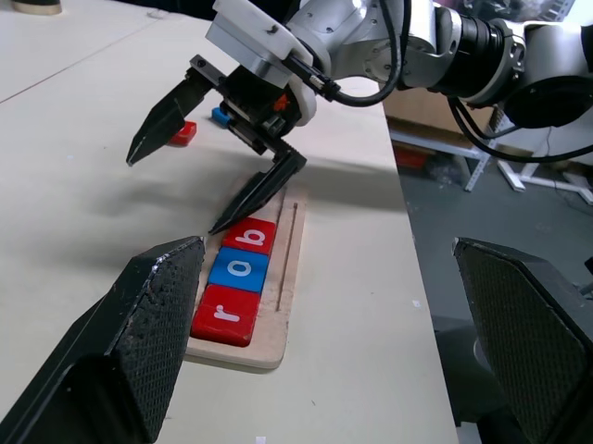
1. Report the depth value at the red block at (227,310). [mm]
Seen from the camera, the red block at (227,310) lies at a depth of 207 millimeters.
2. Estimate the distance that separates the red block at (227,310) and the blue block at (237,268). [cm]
The segment joining the red block at (227,310) and the blue block at (237,268) has a length of 3.2 centimeters.
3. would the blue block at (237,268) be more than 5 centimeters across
No
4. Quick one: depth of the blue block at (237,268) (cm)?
The blue block at (237,268) appears at a camera distance of 23.2 centimeters.
